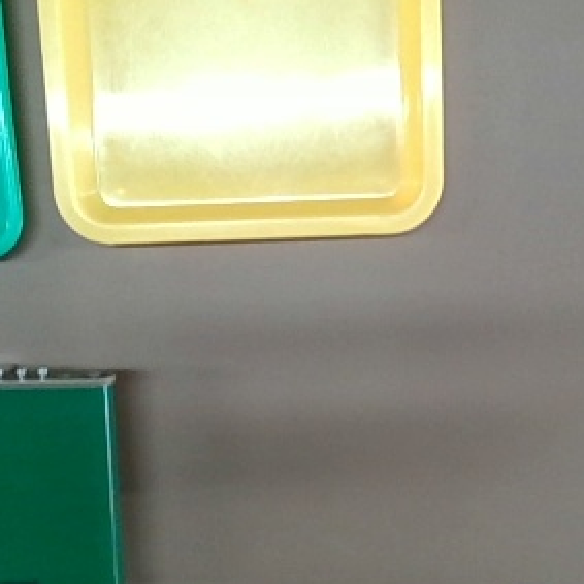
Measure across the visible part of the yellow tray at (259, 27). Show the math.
Physical span ≈ 26.2 cm
Opposite edges: (41, 31), (437, 24)
Apparent span = √((437 - 41)² + (31 - 24)²) = 396 px
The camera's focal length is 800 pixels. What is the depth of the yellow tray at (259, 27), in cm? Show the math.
Distance = focal length × physical span / apparent span = 800 × 26.2 / 396 = 52.9 cm
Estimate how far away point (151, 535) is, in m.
0.599
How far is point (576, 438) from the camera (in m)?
0.601
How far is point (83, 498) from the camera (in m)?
0.531
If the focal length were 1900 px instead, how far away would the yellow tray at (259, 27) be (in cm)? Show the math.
Distance = focal length × physical span / apparent span = 1900 × 26.2 / 396 = 125.7 cm
